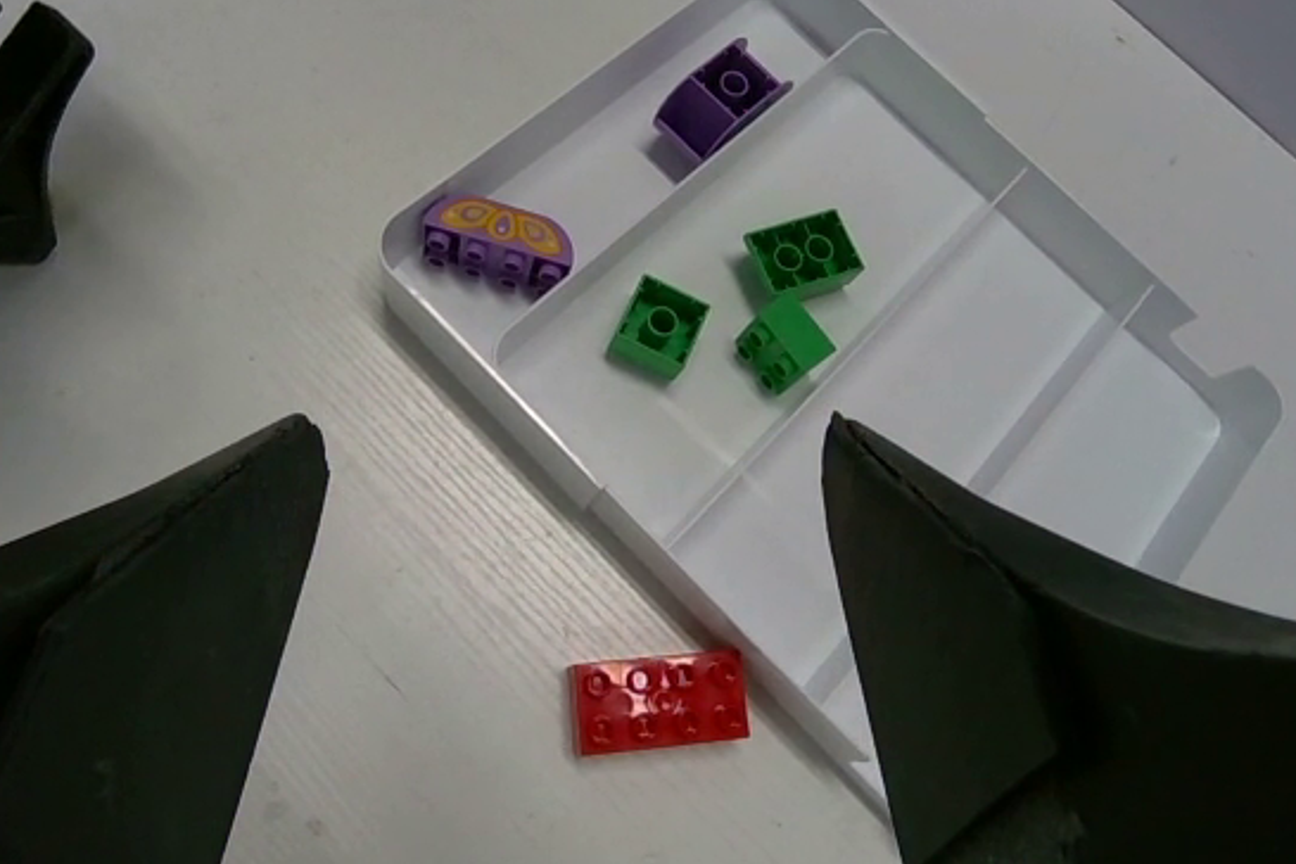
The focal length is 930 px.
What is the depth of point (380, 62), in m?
0.441
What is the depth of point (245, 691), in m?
0.119
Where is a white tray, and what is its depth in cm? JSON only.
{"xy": [1085, 442], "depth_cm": 43.3}
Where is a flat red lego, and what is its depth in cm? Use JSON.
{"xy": [658, 706], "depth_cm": 34.0}
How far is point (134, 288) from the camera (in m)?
0.381
